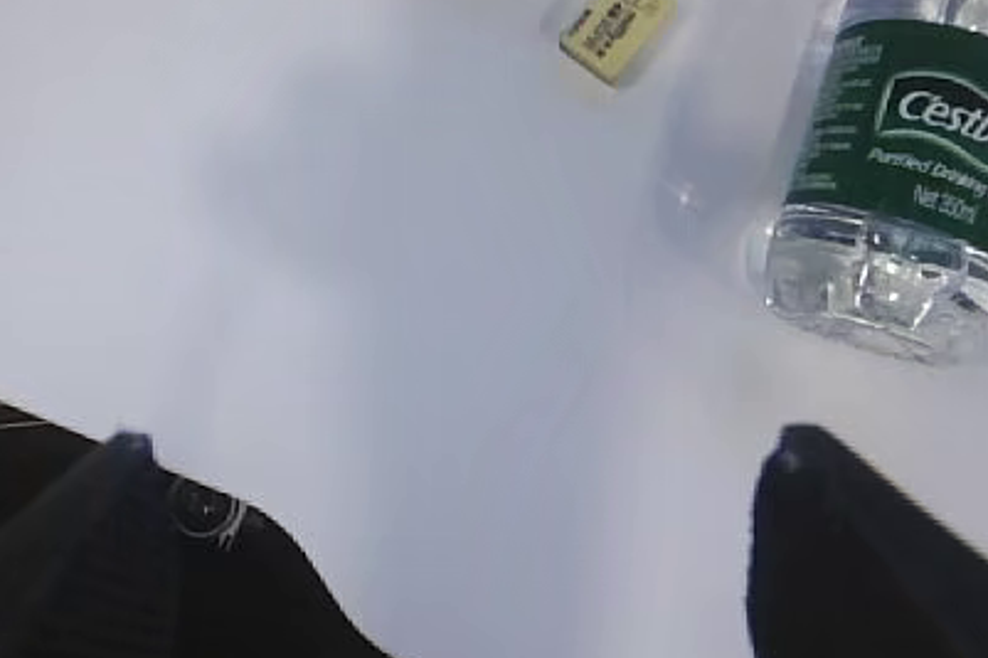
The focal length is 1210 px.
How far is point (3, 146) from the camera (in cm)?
39.4
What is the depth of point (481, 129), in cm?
38.1
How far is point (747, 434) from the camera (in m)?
0.359
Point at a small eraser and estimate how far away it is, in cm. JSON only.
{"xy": [614, 25], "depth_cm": 37.2}
